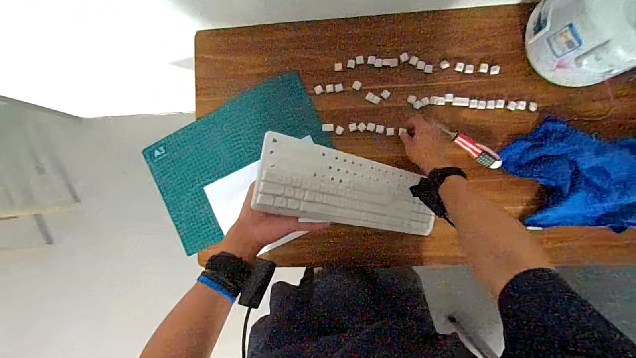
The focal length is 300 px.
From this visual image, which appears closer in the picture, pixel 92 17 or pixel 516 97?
pixel 516 97

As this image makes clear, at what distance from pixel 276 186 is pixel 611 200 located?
713 millimetres

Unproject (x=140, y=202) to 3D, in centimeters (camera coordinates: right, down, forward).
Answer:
(-113.9, 15.1, 194.1)

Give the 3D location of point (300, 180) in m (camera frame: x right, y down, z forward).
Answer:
(-0.029, 0.003, 0.512)

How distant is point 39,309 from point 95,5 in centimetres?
145.2

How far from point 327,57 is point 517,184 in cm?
53.9

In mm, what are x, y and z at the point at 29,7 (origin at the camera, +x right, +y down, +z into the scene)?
(-1218, -724, 1275)

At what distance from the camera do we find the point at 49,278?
146.8cm

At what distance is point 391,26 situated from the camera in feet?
2.33

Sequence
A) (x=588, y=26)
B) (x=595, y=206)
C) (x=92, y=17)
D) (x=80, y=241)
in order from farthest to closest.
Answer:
(x=80, y=241)
(x=92, y=17)
(x=595, y=206)
(x=588, y=26)

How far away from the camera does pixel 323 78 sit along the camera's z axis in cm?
73.3

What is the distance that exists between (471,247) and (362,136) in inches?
13.45

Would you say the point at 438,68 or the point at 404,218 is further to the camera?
the point at 438,68

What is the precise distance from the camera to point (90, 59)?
1542 mm

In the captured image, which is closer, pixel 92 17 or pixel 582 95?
pixel 582 95

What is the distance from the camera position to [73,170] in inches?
68.65

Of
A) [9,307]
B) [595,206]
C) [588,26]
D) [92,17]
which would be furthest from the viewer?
[92,17]

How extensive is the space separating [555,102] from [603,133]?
0.11 metres

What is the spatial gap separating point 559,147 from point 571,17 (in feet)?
0.88

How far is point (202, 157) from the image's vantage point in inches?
30.07

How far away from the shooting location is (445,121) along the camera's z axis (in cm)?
71.2

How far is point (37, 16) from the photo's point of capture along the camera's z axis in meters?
1.32

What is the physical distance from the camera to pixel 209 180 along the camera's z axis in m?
0.76
